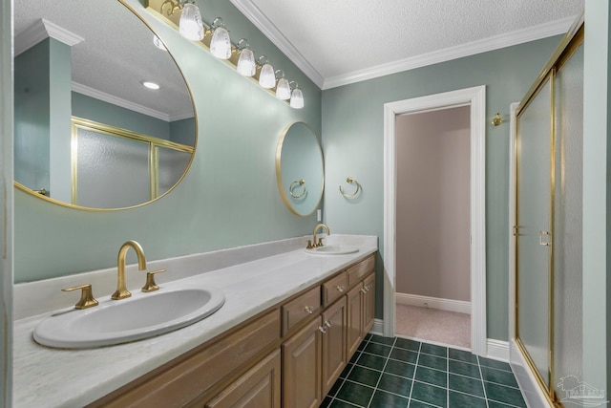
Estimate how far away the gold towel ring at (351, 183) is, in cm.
254.5
